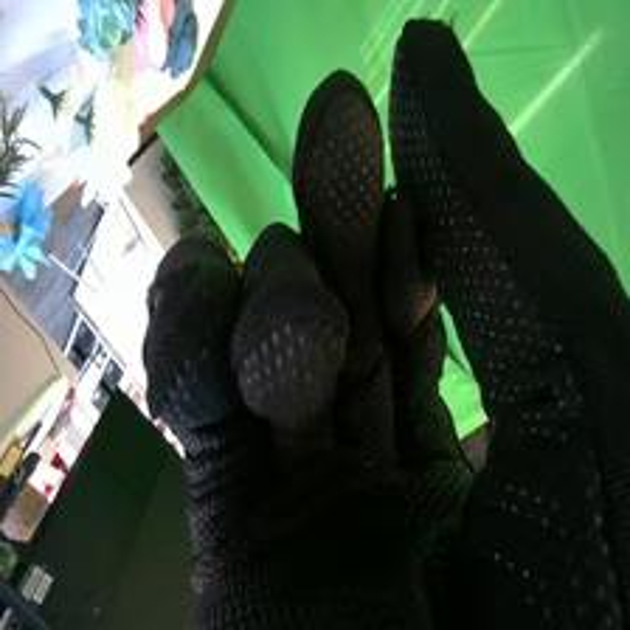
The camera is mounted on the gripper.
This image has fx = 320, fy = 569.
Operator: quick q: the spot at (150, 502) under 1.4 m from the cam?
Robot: Yes
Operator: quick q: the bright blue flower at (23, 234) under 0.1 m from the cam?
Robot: No
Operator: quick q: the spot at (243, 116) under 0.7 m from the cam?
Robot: No
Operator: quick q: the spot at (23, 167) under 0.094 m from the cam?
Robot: No
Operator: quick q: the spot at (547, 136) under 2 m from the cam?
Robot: Yes
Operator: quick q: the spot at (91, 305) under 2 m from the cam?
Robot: No
